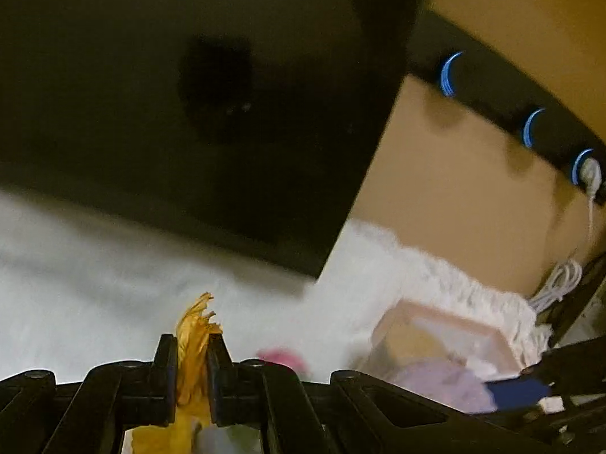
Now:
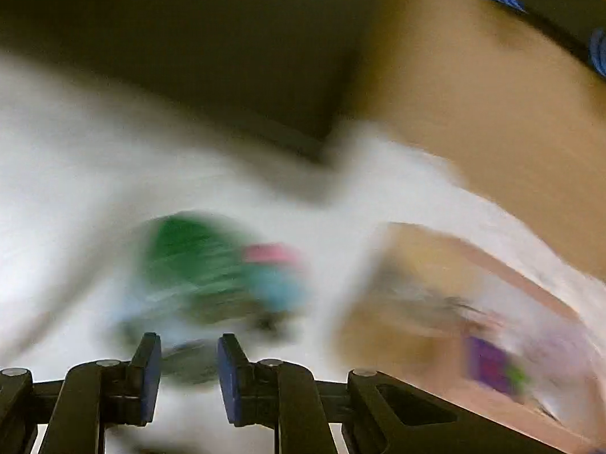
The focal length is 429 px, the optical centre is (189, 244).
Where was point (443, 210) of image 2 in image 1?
[382, 274]
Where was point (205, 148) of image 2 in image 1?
[189, 263]
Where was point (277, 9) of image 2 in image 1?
[270, 157]
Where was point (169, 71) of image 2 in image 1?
[168, 213]
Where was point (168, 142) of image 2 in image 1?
[156, 263]
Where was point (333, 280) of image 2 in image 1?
[312, 356]
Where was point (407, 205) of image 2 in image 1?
[355, 278]
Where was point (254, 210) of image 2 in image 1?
[241, 312]
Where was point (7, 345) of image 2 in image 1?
out of view
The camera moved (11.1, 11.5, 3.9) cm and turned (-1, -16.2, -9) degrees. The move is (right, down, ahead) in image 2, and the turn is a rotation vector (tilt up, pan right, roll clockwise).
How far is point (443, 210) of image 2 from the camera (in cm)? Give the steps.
Match in image 1: (382, 274)
Lens distortion: too large to triangulate
Estimated depth: about 38.6 cm
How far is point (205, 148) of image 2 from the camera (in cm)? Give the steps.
Match in image 1: (189, 263)
Lens distortion: small
Corrected for the turn = (189, 263) rotated by (1, 16.2, 9) degrees = (311, 266)
Shift in y = 266 - 148 = 118 px
Pixels from centre = 266 - 244 = 22 px
Depth = (focal length * move down - pixels from centre * move ahead) / shift = (429 * 11.5 - 22 * 3.9) / 118 = (4933.5 - 85.8) / 118 = 4847.7 / 118 = 41.1 cm
